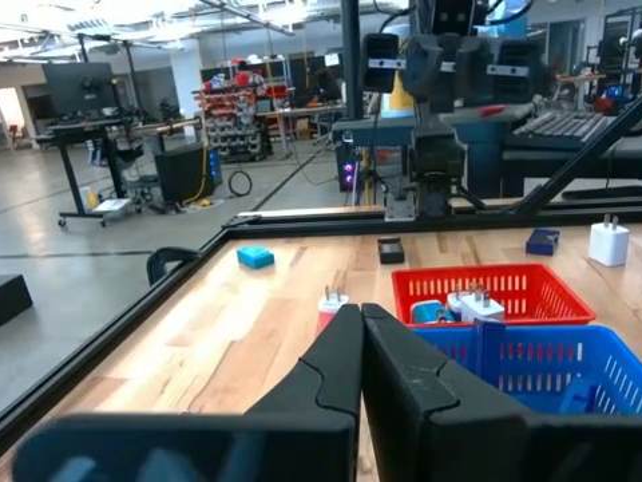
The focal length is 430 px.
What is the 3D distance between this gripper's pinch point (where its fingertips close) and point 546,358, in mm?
280

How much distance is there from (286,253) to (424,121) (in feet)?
0.977

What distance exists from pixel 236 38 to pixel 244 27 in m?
0.139

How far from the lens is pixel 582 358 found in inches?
12.71

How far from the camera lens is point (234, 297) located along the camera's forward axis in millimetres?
563

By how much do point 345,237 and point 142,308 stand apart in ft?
1.115

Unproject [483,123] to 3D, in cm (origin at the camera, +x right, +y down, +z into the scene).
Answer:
(36.2, -26.1, 96.5)

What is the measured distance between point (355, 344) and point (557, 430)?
0.155 feet

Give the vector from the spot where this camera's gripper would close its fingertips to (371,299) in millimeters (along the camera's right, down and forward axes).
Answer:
(50, 50, 412)

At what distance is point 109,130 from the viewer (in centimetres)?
369.2

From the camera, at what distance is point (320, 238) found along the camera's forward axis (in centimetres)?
73.5

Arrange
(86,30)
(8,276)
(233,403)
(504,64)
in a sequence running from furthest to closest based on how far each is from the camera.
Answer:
(86,30) → (8,276) → (504,64) → (233,403)

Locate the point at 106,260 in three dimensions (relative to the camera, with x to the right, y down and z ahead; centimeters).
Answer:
(-155.7, 14.2, 312.7)

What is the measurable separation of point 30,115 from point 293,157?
298.0cm

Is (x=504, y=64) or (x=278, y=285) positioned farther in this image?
(x=278, y=285)

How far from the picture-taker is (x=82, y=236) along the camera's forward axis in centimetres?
368.0

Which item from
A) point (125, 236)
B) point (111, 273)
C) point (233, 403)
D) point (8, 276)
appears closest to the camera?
point (233, 403)

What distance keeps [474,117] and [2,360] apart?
2266 mm

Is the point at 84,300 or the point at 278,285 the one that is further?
the point at 84,300

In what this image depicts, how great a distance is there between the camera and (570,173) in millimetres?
672

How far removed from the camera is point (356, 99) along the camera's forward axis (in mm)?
1173

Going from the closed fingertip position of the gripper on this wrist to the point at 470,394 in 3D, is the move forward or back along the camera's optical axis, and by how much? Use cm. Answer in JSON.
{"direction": "back", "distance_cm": 4.7}

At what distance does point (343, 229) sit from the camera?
745mm

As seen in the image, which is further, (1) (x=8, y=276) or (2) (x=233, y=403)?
(1) (x=8, y=276)

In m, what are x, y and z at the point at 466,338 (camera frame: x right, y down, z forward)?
(0.112, 0.075, 0.334)

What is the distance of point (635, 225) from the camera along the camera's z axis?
2.119 feet

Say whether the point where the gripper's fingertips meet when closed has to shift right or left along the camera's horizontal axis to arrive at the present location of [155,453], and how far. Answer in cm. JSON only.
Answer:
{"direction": "left", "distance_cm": 2.4}
